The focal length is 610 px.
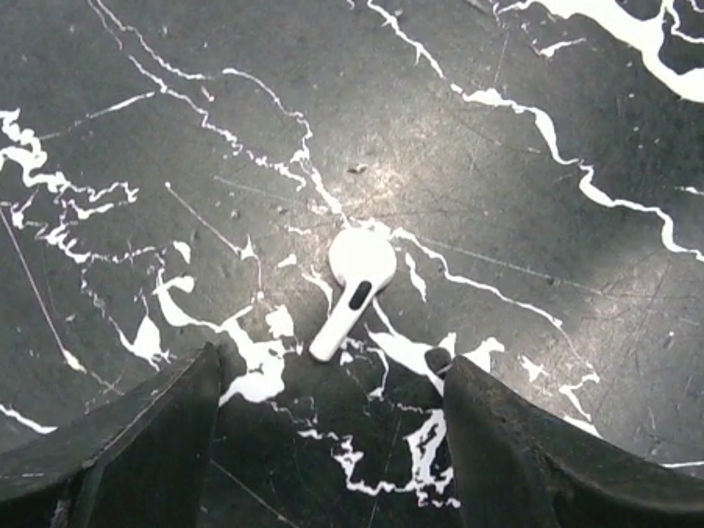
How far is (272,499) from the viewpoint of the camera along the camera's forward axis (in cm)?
14.9

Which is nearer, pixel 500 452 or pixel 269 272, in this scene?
pixel 500 452

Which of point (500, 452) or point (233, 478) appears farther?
point (233, 478)

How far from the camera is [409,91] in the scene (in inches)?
6.23

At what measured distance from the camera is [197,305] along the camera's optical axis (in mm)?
152

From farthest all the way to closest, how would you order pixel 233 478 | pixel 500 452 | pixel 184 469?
pixel 233 478 > pixel 184 469 > pixel 500 452

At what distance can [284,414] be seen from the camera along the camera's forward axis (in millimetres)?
151

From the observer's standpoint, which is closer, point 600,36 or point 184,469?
point 184,469

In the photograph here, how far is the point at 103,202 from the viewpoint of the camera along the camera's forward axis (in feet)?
0.51

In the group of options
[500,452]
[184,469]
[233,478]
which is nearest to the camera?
[500,452]

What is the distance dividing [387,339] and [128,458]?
0.08 m

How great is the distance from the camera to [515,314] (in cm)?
15.4

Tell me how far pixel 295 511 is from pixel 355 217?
0.07 m

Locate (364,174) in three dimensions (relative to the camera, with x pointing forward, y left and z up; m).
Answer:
(0.156, -0.003, 0.023)

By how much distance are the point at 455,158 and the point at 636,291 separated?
5.6cm

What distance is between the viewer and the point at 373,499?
0.15 metres

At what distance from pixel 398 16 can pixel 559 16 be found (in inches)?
1.63

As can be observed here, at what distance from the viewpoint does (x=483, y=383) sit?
0.12 meters

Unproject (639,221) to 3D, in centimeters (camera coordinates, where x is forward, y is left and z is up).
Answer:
(15.7, -7.3, 1.1)

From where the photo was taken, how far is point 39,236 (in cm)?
15.3

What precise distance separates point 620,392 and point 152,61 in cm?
14.5

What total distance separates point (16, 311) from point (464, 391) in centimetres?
11.2

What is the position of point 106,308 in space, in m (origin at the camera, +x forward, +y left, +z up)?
(0.152, 0.062, -0.011)
